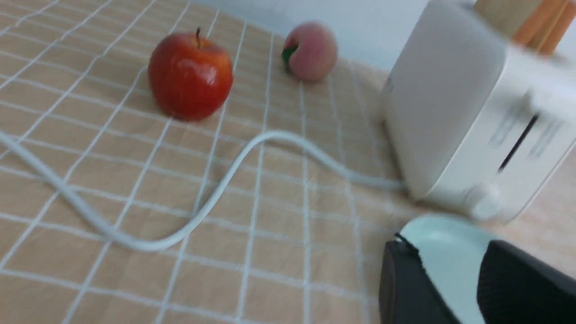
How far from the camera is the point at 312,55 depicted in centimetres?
54.6

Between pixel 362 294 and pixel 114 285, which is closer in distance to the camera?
pixel 114 285

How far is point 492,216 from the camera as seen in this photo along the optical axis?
0.414 metres

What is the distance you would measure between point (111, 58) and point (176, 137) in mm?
137

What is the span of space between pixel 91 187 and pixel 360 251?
228 mm

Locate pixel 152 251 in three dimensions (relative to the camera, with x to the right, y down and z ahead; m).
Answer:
(-0.094, 0.057, 0.276)

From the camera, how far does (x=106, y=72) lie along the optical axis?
42.0cm

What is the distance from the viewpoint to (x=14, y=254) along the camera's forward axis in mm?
230

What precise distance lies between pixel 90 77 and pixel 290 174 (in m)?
0.219

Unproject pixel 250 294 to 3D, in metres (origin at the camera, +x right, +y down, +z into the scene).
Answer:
(-0.028, 0.089, 0.285)

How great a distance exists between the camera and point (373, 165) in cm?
48.7

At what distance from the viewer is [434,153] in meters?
0.404

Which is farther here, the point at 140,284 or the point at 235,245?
the point at 235,245

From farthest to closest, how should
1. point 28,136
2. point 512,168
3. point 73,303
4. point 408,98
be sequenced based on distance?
point 408,98
point 512,168
point 28,136
point 73,303

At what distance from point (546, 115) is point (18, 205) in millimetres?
419

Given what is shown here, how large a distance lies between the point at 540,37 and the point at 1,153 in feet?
1.502

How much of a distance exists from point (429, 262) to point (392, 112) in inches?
8.20

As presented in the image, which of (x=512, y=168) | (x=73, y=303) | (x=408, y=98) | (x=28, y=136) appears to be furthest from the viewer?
(x=408, y=98)

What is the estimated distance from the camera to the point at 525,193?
0.411m

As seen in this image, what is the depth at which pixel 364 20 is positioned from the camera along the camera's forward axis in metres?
0.732

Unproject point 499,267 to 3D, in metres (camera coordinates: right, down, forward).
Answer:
(0.054, 0.026, 0.105)

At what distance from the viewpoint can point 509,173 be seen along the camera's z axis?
0.398m

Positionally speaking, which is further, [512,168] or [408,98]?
[408,98]
